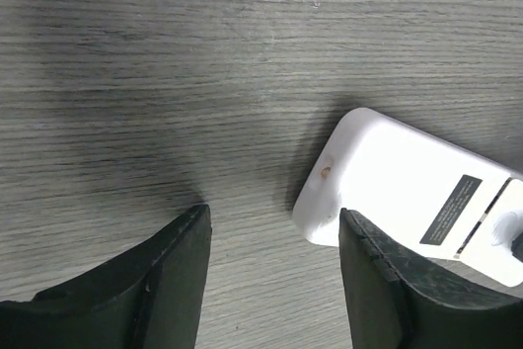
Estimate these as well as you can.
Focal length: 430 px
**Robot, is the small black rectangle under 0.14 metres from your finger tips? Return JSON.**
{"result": true}

